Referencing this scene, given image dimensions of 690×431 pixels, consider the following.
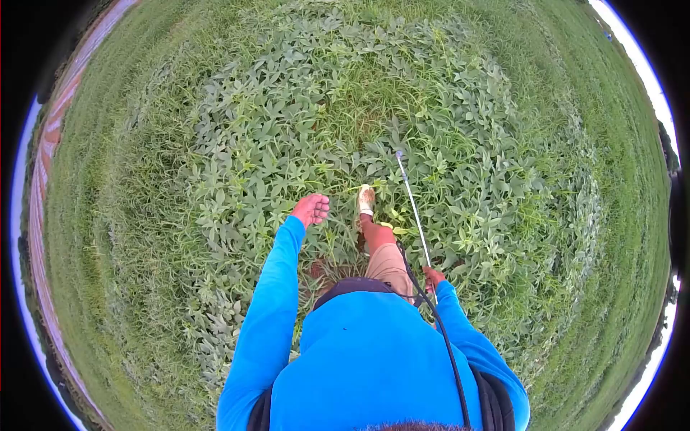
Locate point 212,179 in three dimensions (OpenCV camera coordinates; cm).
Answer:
(-66.7, -22.1, 90.9)

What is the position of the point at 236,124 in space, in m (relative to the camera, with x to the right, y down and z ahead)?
(-0.593, -0.525, 0.957)

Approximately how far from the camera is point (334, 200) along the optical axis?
3.802 feet

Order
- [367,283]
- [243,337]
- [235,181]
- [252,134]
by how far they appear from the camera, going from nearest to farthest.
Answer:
[243,337] → [367,283] → [235,181] → [252,134]

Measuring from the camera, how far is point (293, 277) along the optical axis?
1.592 ft

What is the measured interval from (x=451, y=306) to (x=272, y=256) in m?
0.48

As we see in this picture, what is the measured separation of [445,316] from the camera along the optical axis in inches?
19.72

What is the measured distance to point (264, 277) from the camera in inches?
17.48

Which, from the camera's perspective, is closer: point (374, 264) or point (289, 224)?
point (289, 224)

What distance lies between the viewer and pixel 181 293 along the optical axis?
1070mm

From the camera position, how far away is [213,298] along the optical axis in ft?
3.42

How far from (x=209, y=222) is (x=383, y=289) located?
868 mm

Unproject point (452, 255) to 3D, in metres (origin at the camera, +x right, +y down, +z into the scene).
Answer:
(0.529, 0.155, 1.044)

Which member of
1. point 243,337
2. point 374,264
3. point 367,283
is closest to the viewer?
point 243,337

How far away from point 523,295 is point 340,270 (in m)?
1.16

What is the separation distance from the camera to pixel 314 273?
1.38 m

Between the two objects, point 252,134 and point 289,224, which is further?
point 252,134

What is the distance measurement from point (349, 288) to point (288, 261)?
174mm

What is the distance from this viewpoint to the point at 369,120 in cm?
124.1

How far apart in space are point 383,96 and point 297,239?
3.696ft

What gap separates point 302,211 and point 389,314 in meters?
0.34

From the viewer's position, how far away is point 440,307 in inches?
21.47
